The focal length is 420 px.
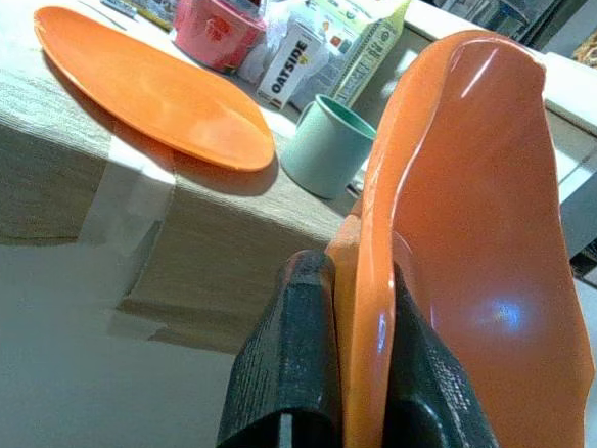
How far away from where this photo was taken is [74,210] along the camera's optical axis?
298 millimetres

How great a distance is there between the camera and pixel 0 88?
0.27 metres

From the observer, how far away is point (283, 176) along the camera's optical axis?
434mm

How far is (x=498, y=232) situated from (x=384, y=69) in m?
0.64

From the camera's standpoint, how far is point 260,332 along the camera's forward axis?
0.221 feet

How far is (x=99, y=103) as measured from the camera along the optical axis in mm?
306

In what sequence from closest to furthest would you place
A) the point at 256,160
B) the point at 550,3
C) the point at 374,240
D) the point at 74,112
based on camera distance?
the point at 374,240 → the point at 74,112 → the point at 256,160 → the point at 550,3

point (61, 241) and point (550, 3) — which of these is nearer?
point (61, 241)

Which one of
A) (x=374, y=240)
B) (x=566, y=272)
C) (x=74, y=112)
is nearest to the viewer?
(x=374, y=240)

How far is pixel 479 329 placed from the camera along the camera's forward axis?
201 mm

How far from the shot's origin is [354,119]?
0.48 meters

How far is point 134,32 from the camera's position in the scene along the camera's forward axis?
0.53 m

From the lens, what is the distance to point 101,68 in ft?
1.20

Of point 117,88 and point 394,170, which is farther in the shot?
point 117,88

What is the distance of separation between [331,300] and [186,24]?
59.3 centimetres

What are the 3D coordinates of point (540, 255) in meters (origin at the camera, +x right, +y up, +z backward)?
(0.117, -0.015, -0.200)

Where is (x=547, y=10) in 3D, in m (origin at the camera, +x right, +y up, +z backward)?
(0.410, 0.351, -0.684)

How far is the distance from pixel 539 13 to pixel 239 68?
0.49 m

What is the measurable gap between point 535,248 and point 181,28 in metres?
0.54

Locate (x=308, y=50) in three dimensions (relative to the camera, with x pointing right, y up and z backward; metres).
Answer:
(0.014, 0.243, -0.584)

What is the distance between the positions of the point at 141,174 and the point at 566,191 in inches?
16.05

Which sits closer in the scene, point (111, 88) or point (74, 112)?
point (74, 112)

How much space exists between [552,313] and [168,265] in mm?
278
